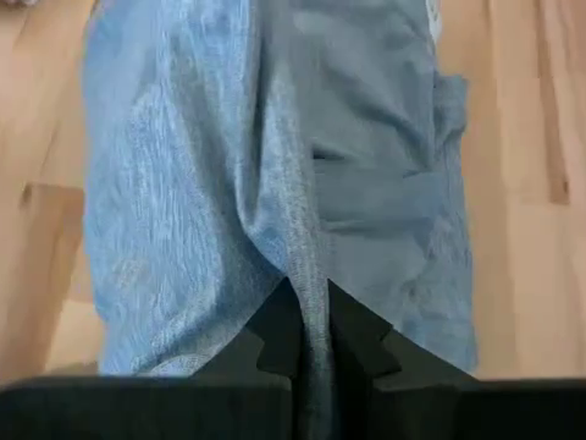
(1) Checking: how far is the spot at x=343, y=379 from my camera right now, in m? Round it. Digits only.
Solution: 0.07
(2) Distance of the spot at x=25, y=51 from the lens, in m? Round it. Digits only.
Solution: 0.28
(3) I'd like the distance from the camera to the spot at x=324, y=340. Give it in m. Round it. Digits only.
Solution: 0.08
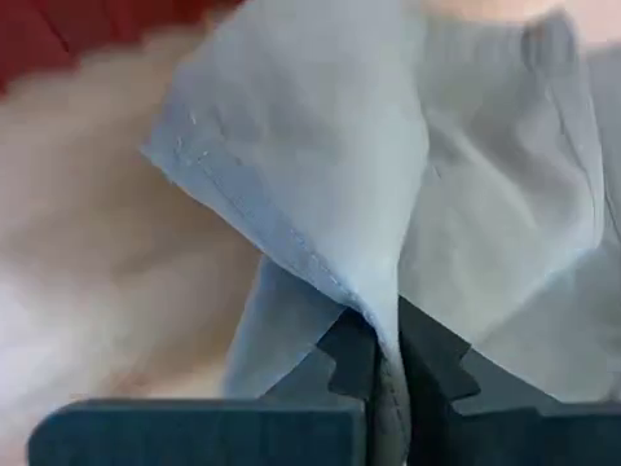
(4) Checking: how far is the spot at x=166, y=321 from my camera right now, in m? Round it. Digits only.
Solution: 0.20
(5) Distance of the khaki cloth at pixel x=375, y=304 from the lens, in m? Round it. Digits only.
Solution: 0.09
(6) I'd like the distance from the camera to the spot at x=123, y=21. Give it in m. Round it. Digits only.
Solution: 0.20
